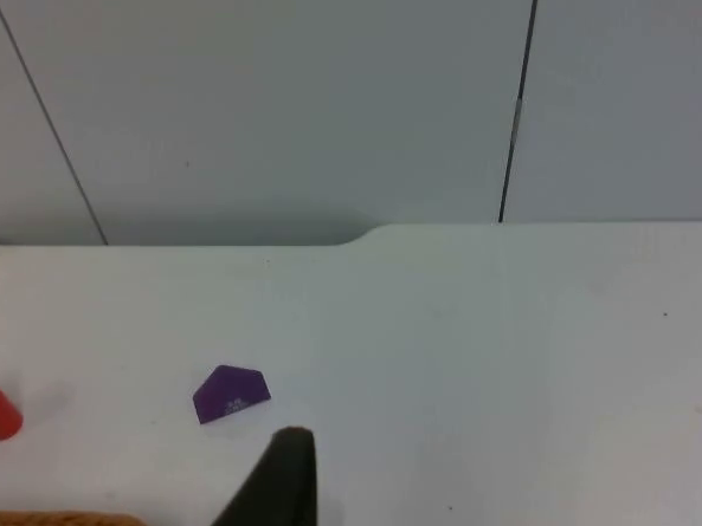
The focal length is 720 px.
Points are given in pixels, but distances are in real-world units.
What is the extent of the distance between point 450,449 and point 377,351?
0.362ft

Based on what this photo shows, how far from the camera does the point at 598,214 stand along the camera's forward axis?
708 mm

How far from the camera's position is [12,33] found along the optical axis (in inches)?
22.68

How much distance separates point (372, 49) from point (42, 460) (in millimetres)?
414

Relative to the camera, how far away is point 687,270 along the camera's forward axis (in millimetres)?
669

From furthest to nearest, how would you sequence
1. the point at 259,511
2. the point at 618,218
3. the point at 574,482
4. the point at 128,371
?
the point at 618,218
the point at 128,371
the point at 574,482
the point at 259,511

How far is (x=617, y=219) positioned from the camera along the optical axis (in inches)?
28.01

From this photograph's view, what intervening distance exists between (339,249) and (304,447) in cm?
60.5

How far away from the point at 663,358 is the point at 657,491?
12.3cm

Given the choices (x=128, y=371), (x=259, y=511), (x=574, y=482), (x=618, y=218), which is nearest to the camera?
(x=259, y=511)

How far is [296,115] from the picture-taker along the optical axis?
62.5cm

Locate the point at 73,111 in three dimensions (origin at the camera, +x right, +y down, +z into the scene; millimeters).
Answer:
(-240, -131, 633)

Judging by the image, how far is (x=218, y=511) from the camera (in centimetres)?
52.9

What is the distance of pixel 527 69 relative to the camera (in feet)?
1.914

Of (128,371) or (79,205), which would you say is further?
(79,205)

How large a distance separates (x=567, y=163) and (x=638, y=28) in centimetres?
13.8

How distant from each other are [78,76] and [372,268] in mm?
305

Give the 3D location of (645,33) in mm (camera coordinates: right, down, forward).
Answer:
(221, -173, 554)

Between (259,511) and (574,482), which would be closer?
(259,511)

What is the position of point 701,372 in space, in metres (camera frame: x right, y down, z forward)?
(0.284, 0.090, 0.591)

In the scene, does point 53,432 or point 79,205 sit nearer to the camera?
point 53,432

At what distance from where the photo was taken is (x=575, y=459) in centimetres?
54.3

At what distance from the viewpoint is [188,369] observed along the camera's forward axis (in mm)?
619
